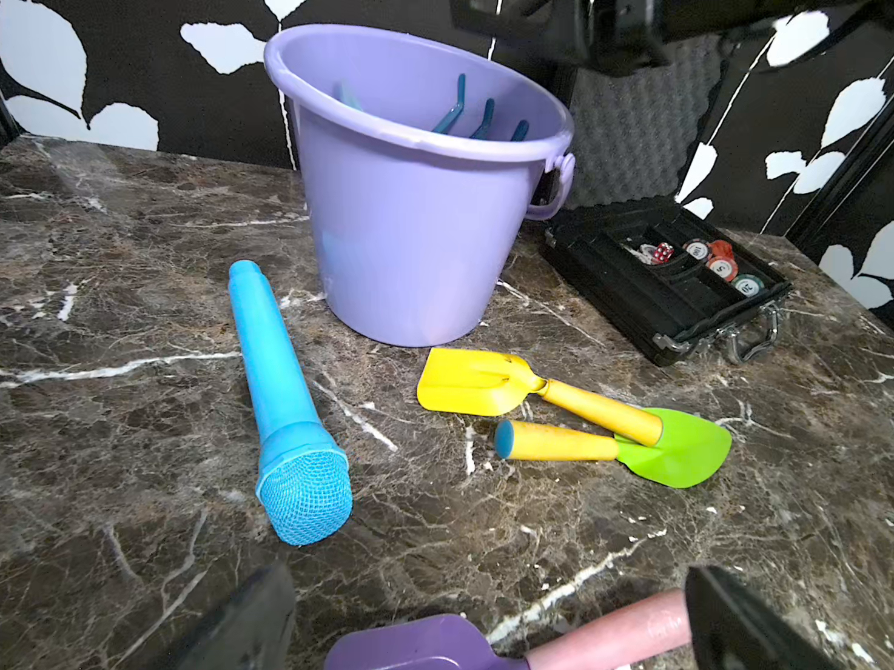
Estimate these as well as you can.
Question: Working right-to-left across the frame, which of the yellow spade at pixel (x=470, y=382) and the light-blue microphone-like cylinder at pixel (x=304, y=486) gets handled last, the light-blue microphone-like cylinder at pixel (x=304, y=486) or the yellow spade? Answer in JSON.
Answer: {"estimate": "the light-blue microphone-like cylinder"}

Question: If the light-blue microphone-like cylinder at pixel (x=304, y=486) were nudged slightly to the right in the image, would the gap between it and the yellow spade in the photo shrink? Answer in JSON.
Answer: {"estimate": "yes"}

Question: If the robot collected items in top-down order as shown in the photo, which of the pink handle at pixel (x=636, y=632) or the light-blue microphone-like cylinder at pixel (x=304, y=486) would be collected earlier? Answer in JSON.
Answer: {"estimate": "the light-blue microphone-like cylinder"}

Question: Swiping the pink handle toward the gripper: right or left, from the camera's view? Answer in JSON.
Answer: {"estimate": "left"}

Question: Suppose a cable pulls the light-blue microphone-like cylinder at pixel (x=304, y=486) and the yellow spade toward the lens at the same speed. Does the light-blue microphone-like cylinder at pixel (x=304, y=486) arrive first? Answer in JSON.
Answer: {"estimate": "yes"}

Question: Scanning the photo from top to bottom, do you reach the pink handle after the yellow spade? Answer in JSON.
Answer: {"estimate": "yes"}

